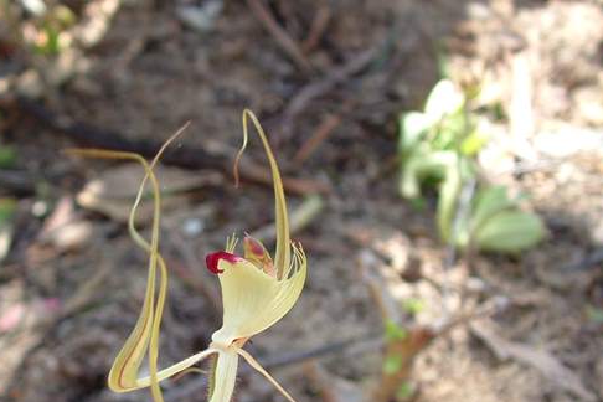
### What's the range from the camera to the curled sepal seen at (155,264)? Tell me briefly.
Close to 228 mm.

### Can I get the width of the curled sepal seen at (155,264)? Answer in a sentence.
I'd put it at 3 mm.

